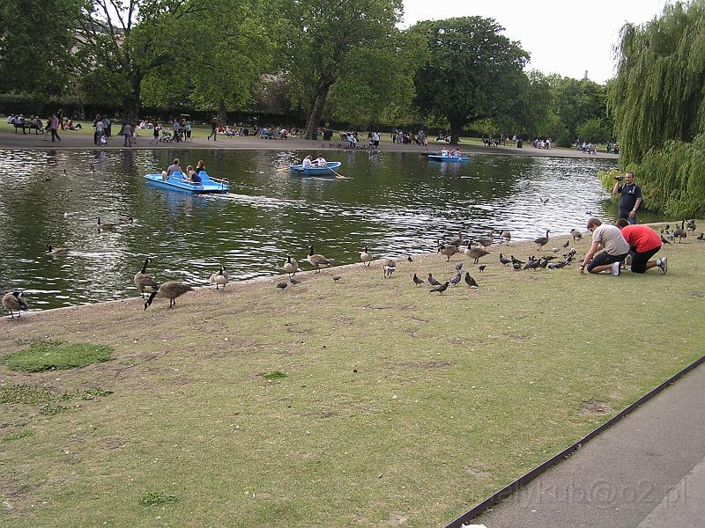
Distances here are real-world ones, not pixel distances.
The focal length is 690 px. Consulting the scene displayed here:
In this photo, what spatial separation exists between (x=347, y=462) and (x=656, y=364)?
5223mm

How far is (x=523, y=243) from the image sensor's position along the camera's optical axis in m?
25.5

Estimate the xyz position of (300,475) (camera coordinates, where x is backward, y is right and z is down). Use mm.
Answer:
(-6332, -482, 1947)

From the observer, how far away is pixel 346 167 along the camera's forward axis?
173 ft

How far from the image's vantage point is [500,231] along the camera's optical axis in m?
28.0

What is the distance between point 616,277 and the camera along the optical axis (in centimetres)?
1593

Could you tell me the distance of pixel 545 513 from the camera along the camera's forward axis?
19.2 feet

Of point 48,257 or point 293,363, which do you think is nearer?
point 293,363

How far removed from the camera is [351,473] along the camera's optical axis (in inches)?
252

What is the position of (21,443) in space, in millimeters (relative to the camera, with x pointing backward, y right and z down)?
(-7246, -3479, 1886)

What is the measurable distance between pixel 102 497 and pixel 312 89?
243ft

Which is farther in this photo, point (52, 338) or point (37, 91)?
point (37, 91)

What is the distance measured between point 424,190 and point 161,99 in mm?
37862

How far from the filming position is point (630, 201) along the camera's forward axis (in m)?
19.8

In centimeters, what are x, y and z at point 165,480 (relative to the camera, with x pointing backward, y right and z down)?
(-625, -170, 197)

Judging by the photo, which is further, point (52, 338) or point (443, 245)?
point (443, 245)

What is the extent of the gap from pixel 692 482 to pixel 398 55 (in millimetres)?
74451

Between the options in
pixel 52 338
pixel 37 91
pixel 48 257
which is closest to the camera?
pixel 52 338

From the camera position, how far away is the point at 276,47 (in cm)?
6712

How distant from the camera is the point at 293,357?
399 inches

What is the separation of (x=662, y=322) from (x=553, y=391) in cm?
434

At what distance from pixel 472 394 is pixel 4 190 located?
27755 millimetres

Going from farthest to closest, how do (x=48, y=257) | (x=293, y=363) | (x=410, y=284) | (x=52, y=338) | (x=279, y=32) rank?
(x=279, y=32) → (x=48, y=257) → (x=410, y=284) → (x=52, y=338) → (x=293, y=363)
